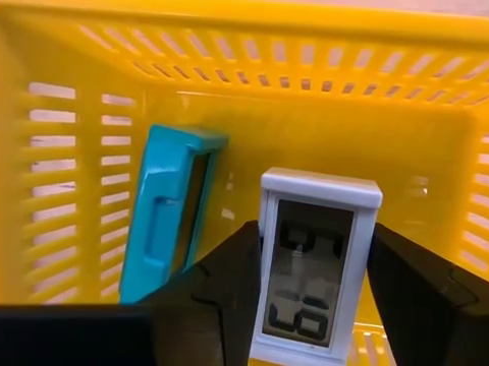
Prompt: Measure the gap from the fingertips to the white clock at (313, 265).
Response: About 1.3 cm

